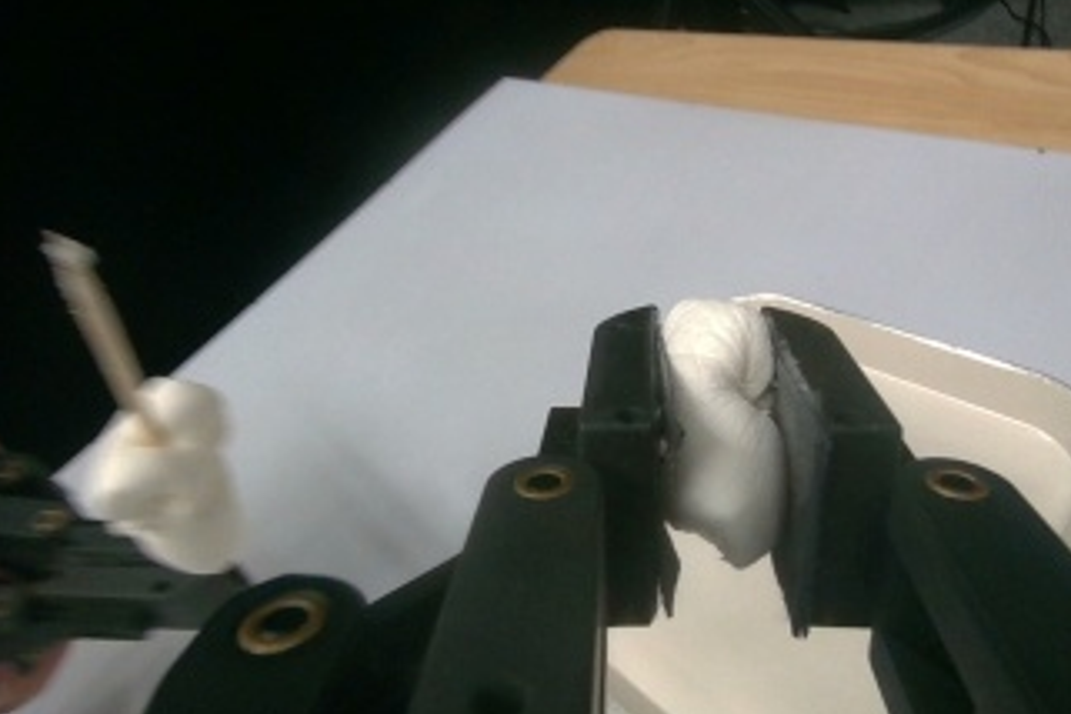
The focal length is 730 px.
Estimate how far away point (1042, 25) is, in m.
1.433
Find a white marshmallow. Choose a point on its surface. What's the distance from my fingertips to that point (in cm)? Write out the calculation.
Where the fingertips would meet: at (693, 375), depth ≈ 11.2 cm
White marshmallow: at (729, 455), depth ≈ 8.6 cm
Ahead = object depth − fingertip depth = 8.6 − 11.2 = -2.6 cm
Right of the fingertips ≈ 0.2 cm
Down from the fingertips ≈ 0.8 cm
Distance = √(ahead² + right² + down²) = √((-2.6)² + 0.2² + 0.8²) = 2.7 cm
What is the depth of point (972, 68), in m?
0.380
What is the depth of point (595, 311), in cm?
34.4
